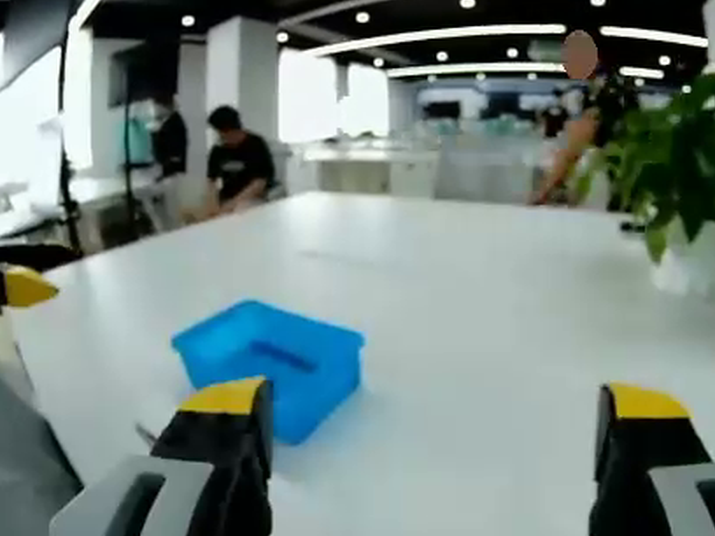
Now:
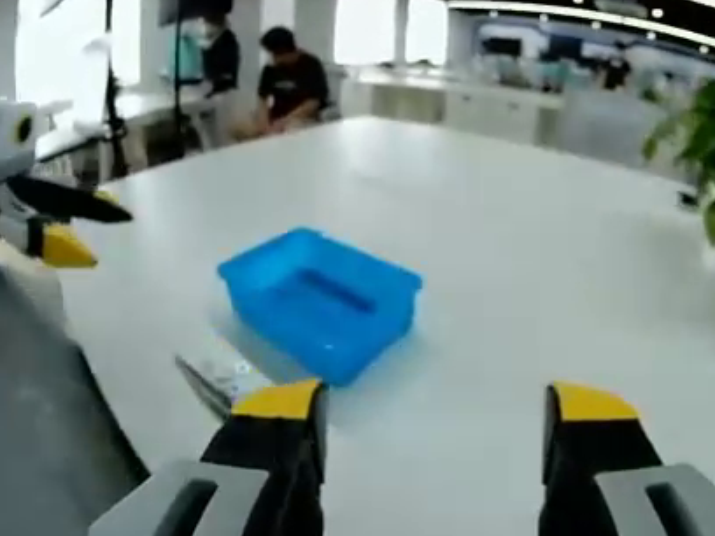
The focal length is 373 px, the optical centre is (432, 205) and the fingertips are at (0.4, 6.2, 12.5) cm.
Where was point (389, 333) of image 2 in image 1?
[338, 391]
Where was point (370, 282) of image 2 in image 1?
[316, 345]
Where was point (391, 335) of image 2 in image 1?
[339, 393]
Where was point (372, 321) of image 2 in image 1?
[319, 380]
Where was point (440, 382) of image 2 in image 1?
[391, 433]
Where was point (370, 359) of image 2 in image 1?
[321, 417]
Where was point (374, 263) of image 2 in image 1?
[318, 326]
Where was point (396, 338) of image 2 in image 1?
[345, 396]
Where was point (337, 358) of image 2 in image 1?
[285, 414]
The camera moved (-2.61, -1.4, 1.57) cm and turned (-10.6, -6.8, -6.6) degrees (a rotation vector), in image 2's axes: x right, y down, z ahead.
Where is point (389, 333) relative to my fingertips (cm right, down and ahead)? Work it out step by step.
Match in image 1: (338, 391)
Lens distortion: too large to triangulate
Estimated depth ≈ 30.4 cm
Right of the camera ≈ -3.7 cm
Down from the camera ≈ 11.0 cm
Offset = (right, down, depth) - fingertips = (-3.7, 11.0, 30.4) - (0.4, 6.2, 12.5) = (-4.1, 4.8, 17.9) cm
Between the fingers? no
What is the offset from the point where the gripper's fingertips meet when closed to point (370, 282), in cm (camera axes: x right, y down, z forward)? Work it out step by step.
Match in image 1: (316, 345)
Lens distortion: too large to triangulate
Estimated depth ≈ 36.5 cm
Right of the camera ≈ -6.2 cm
Down from the camera ≈ 7.8 cm
Offset = (right, down, depth) - fingertips = (-6.2, 7.8, 36.5) - (0.4, 6.2, 12.5) = (-6.6, 1.6, 24.0) cm
Between the fingers? no
